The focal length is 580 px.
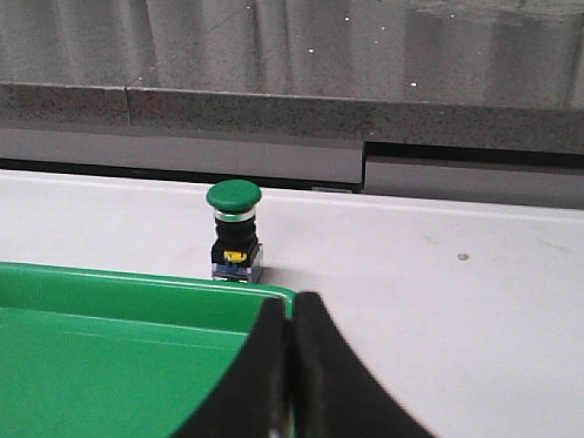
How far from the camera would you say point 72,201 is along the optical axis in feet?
1.803

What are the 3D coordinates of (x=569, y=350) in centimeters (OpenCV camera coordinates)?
(17.5, 8.3, 37.7)

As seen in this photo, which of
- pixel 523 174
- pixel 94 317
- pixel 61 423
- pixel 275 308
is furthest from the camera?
pixel 523 174

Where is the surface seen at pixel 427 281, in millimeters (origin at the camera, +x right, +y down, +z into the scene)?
(101, 46, 438)

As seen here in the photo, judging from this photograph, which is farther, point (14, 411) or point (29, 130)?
point (29, 130)

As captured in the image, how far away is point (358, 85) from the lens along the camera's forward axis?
53.8cm

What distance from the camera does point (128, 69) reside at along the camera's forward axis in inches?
22.96

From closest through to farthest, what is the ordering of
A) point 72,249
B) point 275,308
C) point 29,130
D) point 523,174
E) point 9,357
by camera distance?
1. point 275,308
2. point 9,357
3. point 72,249
4. point 523,174
5. point 29,130

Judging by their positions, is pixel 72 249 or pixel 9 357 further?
pixel 72 249

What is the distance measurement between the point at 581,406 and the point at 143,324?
0.271 m

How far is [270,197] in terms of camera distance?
0.551m

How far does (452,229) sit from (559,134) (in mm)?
118

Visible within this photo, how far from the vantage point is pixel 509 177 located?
52.8cm

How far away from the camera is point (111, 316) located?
400 mm

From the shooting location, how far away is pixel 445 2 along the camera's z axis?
2.946 feet

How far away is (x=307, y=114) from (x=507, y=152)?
0.600ft

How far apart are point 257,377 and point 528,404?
302 mm

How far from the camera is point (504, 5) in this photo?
0.880m

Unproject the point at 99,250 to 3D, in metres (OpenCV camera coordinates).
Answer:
(-0.158, 0.026, 0.477)

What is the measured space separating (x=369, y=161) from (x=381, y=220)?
0.063 m

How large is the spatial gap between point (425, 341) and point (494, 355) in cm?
4.2

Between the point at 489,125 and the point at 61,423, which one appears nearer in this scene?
the point at 61,423

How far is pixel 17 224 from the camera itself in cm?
51.2
